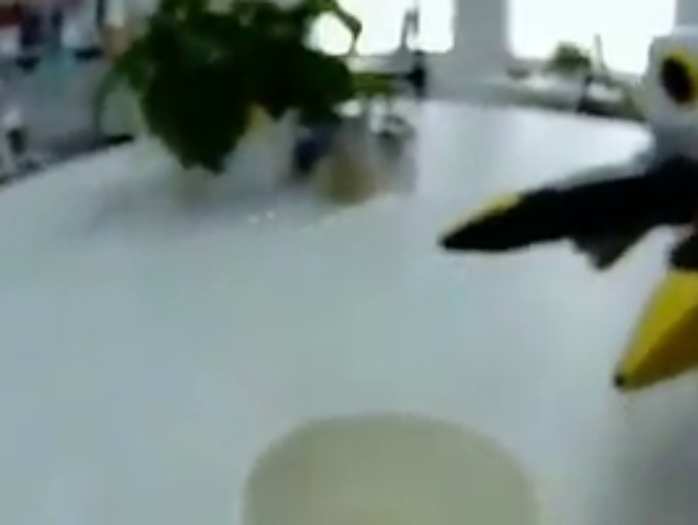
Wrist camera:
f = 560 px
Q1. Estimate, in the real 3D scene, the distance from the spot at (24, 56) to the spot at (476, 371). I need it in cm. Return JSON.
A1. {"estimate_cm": 551}

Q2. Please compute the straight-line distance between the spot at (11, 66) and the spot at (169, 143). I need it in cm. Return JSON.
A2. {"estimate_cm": 502}

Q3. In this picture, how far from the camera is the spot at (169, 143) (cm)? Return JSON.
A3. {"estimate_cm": 72}

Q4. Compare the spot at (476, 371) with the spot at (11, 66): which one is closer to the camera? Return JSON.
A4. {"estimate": "spot at (476, 371)"}

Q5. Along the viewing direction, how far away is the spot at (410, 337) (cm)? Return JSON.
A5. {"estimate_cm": 41}

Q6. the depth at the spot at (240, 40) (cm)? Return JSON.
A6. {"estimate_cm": 64}

